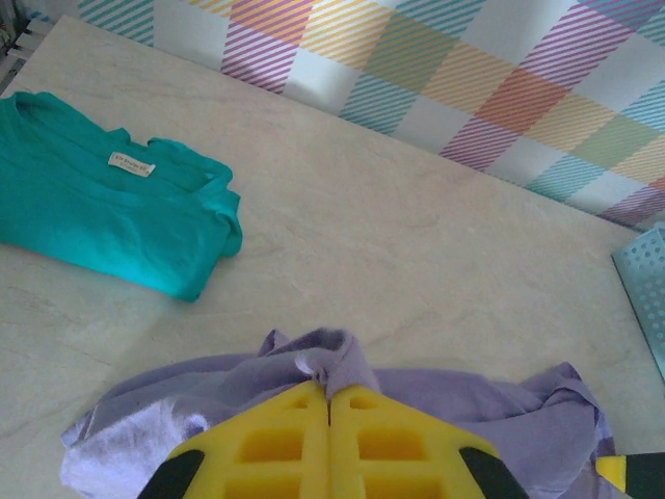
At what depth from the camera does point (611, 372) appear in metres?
0.562

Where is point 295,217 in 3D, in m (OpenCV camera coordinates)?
(-0.037, -0.039, 0.487)

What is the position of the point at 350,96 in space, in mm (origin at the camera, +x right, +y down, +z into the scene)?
(33, -215, 566)

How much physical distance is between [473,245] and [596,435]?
264mm

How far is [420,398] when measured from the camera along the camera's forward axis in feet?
1.379

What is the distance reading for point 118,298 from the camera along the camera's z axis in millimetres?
376

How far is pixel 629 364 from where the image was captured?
1.912 ft

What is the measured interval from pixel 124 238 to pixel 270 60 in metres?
0.312

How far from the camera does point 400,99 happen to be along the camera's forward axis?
1.855 ft

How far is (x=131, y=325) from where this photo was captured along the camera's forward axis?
370mm

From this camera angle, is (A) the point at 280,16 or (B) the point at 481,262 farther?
(B) the point at 481,262

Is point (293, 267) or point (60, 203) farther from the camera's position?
point (293, 267)

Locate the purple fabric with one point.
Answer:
[333, 359]

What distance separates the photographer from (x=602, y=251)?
678 millimetres

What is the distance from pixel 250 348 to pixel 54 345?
0.167m

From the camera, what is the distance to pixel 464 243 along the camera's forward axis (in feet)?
1.869

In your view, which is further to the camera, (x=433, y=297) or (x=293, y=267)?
(x=433, y=297)

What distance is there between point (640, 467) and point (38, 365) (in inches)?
22.33
